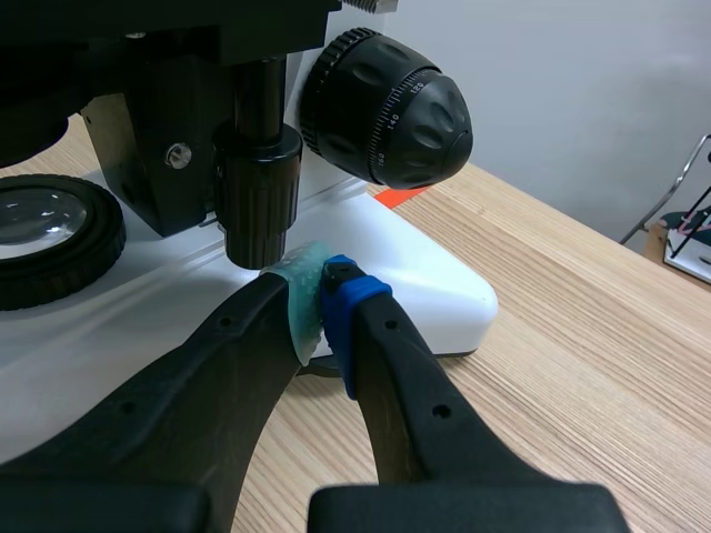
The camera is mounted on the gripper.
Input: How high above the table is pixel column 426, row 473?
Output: around 13.7 cm
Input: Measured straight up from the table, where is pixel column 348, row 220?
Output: around 6.0 cm
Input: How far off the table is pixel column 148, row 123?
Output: around 12.3 cm
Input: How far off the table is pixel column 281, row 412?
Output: around 0.0 cm
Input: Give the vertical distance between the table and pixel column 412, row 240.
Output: around 5.1 cm
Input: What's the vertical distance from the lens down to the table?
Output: around 19.4 cm
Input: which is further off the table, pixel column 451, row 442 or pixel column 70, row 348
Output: pixel column 451, row 442
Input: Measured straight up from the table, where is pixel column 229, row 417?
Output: around 11.2 cm
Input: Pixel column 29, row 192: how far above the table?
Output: around 8.7 cm
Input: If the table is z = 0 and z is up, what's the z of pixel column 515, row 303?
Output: around 0.0 cm
